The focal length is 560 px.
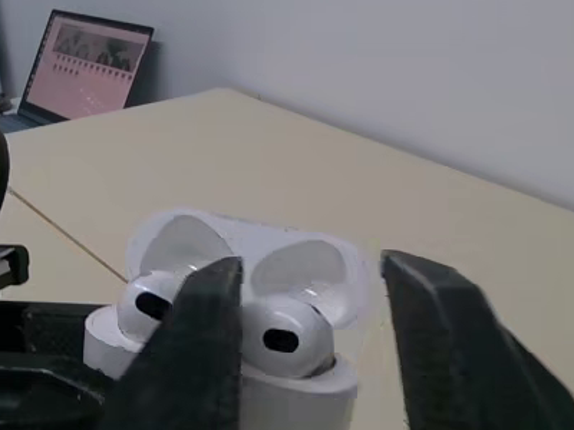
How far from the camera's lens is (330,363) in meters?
0.101

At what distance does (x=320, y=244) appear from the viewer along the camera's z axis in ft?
0.352

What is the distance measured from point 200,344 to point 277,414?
33 mm

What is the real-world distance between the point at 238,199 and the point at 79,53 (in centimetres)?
61.7

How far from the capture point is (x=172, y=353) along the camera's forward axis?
0.067 metres

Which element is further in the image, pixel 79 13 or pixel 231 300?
pixel 79 13

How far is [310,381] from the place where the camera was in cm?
9.6

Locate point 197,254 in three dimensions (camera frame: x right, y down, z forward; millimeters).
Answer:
(-18, 8, 113)

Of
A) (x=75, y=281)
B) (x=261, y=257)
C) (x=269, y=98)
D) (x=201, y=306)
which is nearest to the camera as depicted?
(x=201, y=306)

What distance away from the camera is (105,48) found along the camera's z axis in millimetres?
951

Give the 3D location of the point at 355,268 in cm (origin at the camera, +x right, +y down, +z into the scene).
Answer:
(1.3, 1.0, 10.7)

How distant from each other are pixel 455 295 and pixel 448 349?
10 millimetres

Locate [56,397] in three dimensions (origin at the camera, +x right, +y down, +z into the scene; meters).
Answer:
(-0.037, 0.030, 0.088)

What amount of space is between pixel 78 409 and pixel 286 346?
3.5 cm

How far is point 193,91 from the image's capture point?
92.8 centimetres

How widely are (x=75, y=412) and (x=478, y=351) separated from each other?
60 mm

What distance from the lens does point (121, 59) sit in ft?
3.063

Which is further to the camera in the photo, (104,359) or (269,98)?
(269,98)

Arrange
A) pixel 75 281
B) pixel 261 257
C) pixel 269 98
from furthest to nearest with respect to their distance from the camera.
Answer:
pixel 269 98, pixel 75 281, pixel 261 257

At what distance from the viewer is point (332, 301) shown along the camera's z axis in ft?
0.346

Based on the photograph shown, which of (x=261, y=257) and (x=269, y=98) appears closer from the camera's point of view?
(x=261, y=257)

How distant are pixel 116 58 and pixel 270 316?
3.072ft

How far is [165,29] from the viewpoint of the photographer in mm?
928
